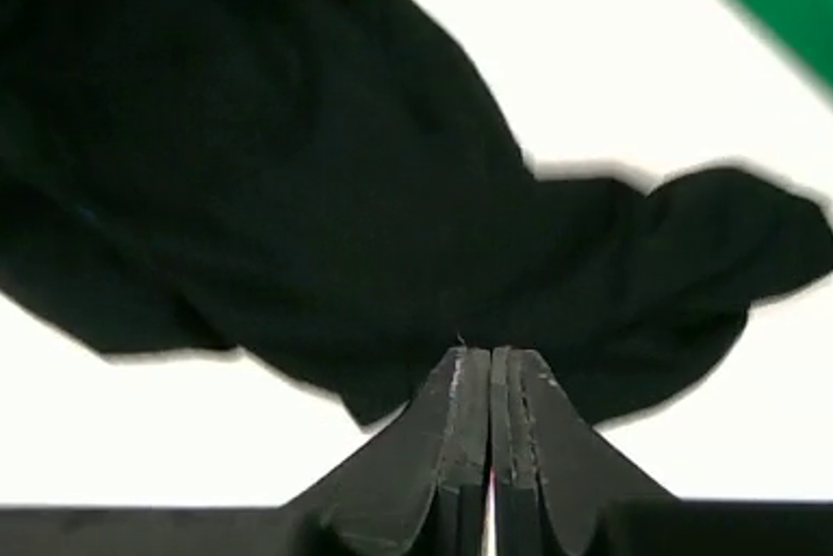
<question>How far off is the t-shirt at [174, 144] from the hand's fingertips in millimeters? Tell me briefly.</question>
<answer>roughly 193 mm</answer>
